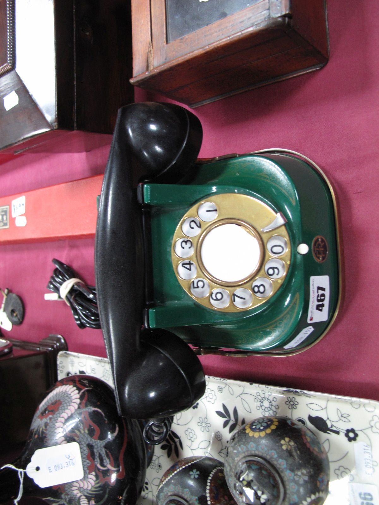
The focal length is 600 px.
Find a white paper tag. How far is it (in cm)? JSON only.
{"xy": [56, 465], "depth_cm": 42.5}
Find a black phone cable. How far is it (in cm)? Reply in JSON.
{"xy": [75, 295], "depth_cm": 55.2}
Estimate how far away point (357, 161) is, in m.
0.404
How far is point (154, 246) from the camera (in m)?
0.395
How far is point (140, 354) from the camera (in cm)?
38.1
